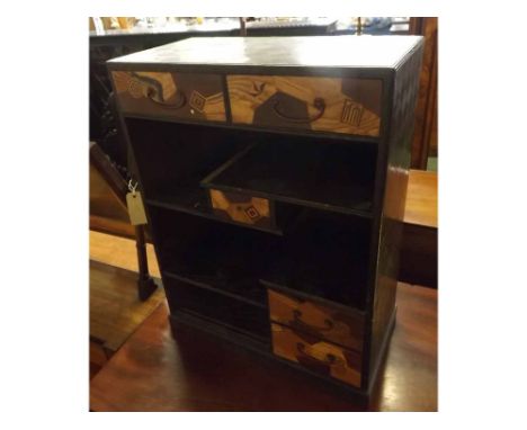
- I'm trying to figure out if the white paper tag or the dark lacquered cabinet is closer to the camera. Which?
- That's the dark lacquered cabinet.
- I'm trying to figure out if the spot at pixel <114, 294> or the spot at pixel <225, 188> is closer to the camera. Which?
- That's the spot at pixel <225, 188>.
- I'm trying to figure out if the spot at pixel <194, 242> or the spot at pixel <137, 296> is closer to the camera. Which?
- That's the spot at pixel <194, 242>.
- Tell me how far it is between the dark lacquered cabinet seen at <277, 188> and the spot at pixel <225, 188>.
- approx 73 mm
